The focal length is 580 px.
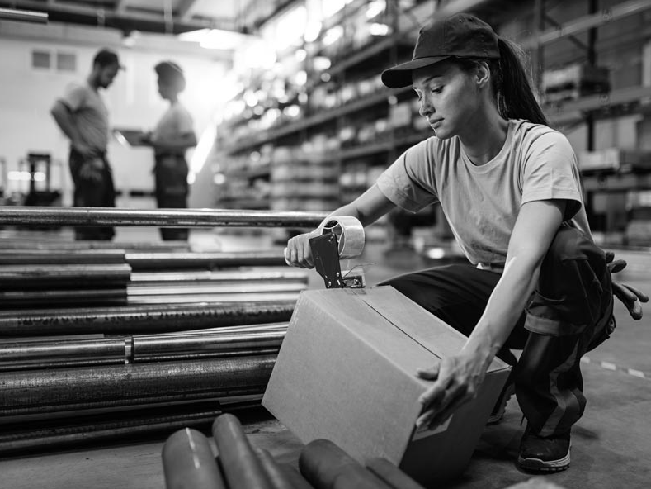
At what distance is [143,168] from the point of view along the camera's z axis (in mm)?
18197

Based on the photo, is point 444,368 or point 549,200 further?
point 549,200

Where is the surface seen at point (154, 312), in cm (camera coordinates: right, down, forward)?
(-61, 24, 209)

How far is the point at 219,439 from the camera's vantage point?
3.75ft

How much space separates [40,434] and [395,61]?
26.8 feet

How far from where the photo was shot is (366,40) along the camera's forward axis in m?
9.52

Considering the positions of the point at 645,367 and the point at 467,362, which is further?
the point at 645,367

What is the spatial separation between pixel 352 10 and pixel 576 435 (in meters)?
9.50

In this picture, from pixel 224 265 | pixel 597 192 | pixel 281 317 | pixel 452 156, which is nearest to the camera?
pixel 452 156

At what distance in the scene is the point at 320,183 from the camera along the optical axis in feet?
35.0

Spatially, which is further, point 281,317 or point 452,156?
point 281,317

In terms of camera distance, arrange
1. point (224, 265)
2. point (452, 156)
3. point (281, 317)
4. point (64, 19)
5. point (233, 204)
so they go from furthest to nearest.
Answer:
point (233, 204) > point (64, 19) > point (224, 265) > point (281, 317) > point (452, 156)

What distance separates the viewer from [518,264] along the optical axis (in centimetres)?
122

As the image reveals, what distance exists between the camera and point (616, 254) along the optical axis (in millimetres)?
5357

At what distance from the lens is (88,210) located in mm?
1883

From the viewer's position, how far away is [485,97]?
58.9 inches

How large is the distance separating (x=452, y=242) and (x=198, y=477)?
21.2 ft

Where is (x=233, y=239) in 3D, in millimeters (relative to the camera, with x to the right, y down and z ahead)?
(-1990, -99, 12768)

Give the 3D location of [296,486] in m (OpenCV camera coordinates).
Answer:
(-0.05, 0.44, 1.06)

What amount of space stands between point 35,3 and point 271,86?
16.7 ft

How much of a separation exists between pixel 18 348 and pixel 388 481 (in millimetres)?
1189

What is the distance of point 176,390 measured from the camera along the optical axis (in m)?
1.68

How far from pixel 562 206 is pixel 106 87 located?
422cm
